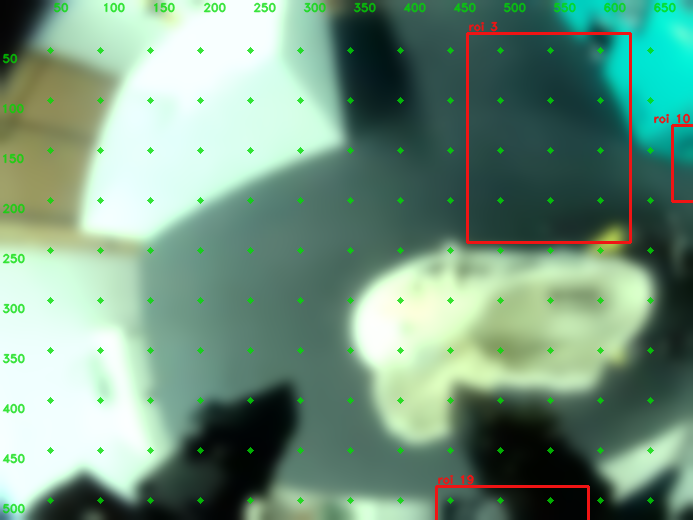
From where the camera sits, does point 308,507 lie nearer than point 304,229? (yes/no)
No
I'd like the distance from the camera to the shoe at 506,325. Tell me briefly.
Roughly 18.4 centimeters.
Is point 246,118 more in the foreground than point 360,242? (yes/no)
Yes
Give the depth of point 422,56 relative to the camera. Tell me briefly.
Roughly 25.7 centimeters.
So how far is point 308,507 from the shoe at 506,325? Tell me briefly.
Just about 151.0 centimeters.
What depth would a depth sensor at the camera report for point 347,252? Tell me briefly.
Somewhere near 26.1 centimeters.
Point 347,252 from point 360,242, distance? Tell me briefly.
approx 1.5 centimeters
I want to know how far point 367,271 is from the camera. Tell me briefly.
Close to 25.3 centimeters.
